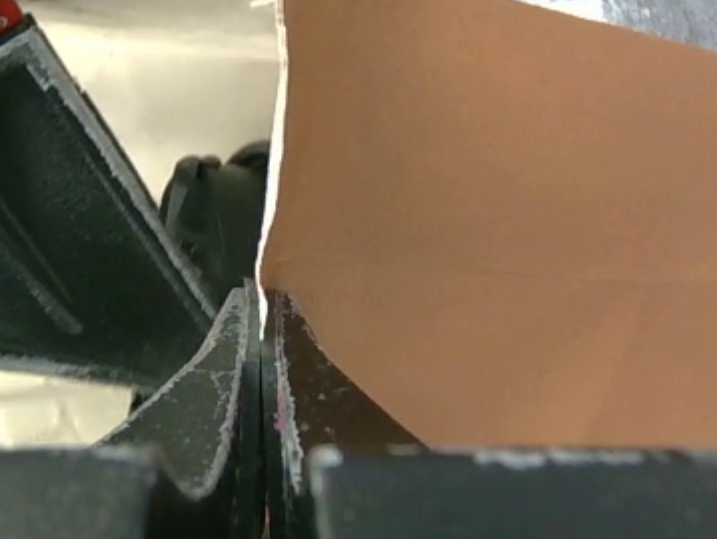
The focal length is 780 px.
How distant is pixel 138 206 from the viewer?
0.137m

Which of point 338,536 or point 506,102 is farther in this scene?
point 506,102

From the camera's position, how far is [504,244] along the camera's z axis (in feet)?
0.611

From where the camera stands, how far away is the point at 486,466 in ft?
0.118

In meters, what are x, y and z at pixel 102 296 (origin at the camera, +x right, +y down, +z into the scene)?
(-0.047, 0.005, 0.141)

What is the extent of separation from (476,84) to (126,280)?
8.5 centimetres

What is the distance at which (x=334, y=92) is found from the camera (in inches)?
5.76

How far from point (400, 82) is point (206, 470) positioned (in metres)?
0.104

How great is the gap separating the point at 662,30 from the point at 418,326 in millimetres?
315

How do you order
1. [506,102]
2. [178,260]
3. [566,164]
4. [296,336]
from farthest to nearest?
[566,164] → [506,102] → [178,260] → [296,336]

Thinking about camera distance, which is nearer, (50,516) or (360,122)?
(50,516)

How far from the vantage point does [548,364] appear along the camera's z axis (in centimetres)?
20.8

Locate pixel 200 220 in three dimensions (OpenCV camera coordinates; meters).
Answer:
(-0.041, -0.013, 0.201)

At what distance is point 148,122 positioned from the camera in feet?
0.776

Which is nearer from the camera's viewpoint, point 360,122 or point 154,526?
point 154,526

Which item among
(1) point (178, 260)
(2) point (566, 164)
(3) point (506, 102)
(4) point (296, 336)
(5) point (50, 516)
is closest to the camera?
(5) point (50, 516)

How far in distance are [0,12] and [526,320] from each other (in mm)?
138

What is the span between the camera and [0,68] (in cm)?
11.1

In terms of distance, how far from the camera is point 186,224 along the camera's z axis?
0.654 ft

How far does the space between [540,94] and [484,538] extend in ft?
0.539

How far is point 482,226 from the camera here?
0.179m

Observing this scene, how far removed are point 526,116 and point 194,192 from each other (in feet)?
0.281

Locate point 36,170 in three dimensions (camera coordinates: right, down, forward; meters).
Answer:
(-0.055, -0.017, 0.127)
